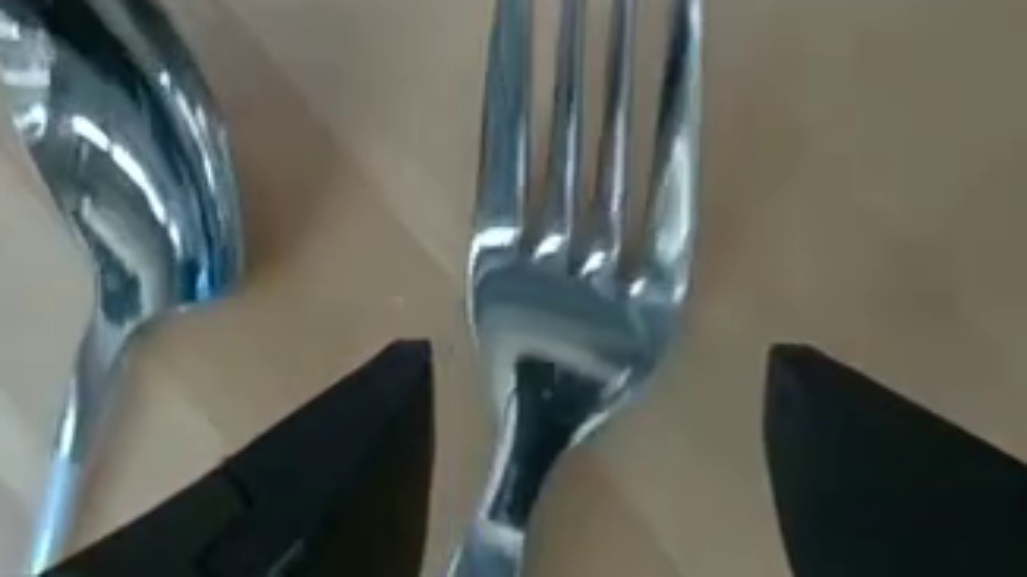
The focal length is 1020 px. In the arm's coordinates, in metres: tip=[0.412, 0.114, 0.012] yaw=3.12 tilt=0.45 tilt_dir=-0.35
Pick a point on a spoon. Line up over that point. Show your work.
Spoon: pixel (114, 118)
Spot straight below the gripper: (643, 349)
Offset right in the image ≈ -0.058 m
Offset up in the image ≈ 0.028 m
Image right, in the arm's axes = (cos(yaw), sin(yaw)) = (cos(3.12), sin(3.12)) = (-1.000, 0.022)
Image up, in the arm's axes = (-sin(yaw), cos(yaw)) = (-0.022, -1.000)
Move = offset right × image right + offset up × image up = -0.058 × (-1.000, 0.022) + 0.028 × (-0.022, -1.000) = (0.057, -0.029) m
Goal = tip + move = (0.412, 0.114) + (0.057, -0.029) = (0.469, 0.085) m
Distance to move = √(0.057² + (-0.029)²) = 0.064 m
Lined up to begin with (within 0.02 m)? 0.064 ≥ 0.02, so no
